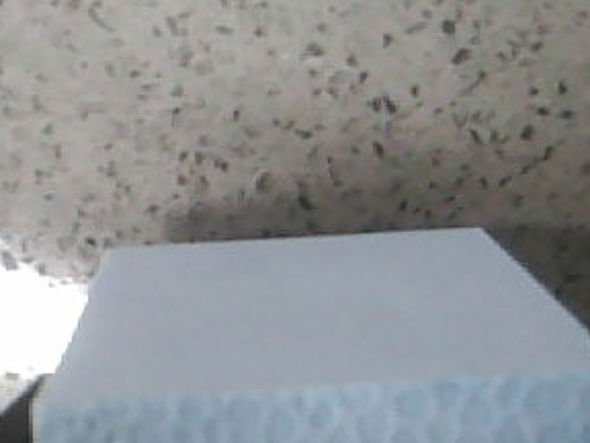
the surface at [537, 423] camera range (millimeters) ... 97
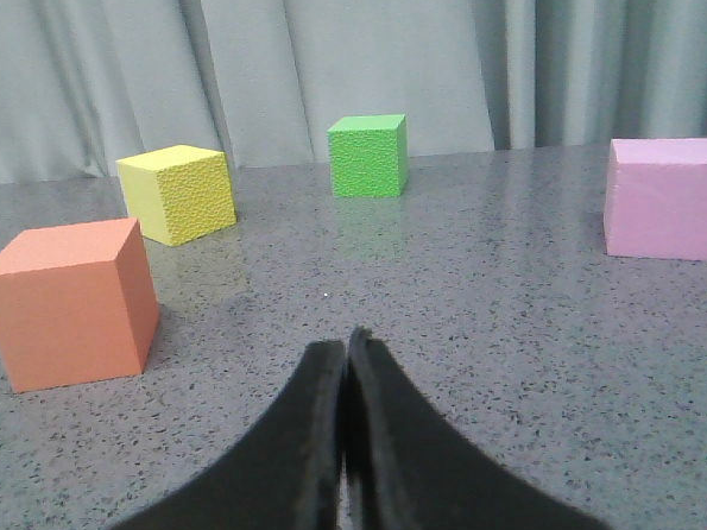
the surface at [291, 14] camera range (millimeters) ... 590
